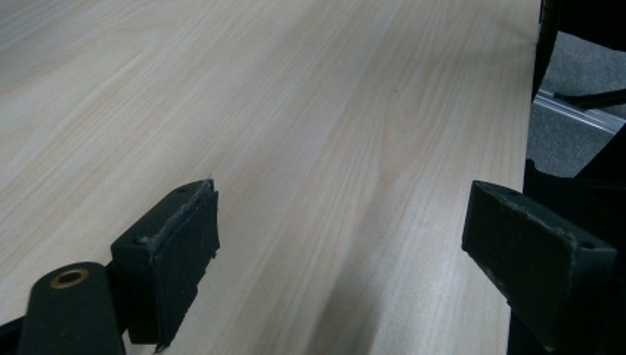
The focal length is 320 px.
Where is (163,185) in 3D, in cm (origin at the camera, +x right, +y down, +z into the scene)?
(-6.9, 0.4, 14.7)

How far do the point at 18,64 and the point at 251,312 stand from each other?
18.4 centimetres

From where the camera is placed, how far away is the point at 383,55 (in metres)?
0.212

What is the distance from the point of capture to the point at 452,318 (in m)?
0.133

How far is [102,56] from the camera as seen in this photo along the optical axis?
0.599 ft

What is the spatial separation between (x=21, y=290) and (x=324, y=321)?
11.5cm

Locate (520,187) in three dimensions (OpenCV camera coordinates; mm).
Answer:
(111, 5, 171)

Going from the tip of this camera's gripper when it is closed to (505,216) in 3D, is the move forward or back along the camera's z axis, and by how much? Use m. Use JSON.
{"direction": "back", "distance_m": 0.033}

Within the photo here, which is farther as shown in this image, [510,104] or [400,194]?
[510,104]

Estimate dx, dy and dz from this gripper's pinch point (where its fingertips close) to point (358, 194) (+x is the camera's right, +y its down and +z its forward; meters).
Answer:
(0.012, 0.001, 0.043)

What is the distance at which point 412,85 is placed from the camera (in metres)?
0.201

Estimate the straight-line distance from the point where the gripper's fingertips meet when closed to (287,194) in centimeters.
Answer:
4.5

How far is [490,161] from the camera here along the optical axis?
177mm

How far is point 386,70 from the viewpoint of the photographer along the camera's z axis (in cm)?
20.5

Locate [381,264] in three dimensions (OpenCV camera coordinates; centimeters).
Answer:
(3.0, 3.8, 14.1)

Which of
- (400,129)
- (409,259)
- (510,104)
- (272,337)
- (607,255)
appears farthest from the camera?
(510,104)

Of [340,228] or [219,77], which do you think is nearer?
[340,228]

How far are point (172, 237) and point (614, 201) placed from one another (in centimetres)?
33.6

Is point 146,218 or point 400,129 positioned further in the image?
point 400,129

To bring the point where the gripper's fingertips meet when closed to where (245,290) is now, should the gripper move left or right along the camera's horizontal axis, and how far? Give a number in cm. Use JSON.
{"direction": "left", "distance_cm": 3.7}

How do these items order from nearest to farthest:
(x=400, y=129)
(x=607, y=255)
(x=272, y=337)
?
(x=607, y=255) → (x=272, y=337) → (x=400, y=129)

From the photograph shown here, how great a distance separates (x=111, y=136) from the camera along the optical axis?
0.514 feet

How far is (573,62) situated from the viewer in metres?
1.257

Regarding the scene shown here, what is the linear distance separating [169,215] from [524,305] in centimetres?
8.5

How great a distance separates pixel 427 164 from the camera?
6.73 inches

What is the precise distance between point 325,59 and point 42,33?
168 mm

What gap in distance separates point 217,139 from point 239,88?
0.038 meters
